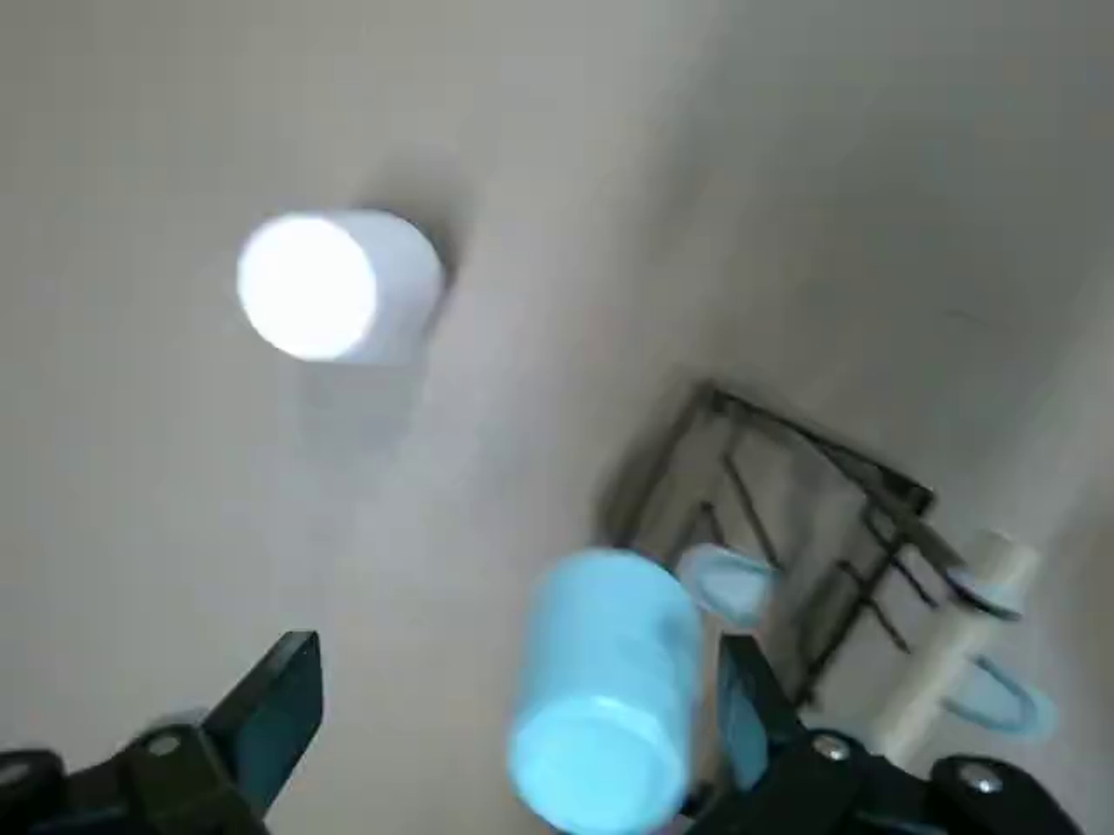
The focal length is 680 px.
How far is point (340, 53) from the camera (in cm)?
32.5
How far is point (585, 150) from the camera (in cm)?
32.7
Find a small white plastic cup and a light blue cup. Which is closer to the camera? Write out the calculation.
Small white plastic cup: at (335, 286), depth ≈ 26.7 cm
Light blue cup: at (601, 731), depth ≈ 20.7 cm
Comparison: 20.7 < 26.7
Answer: light blue cup
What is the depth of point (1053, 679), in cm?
36.5
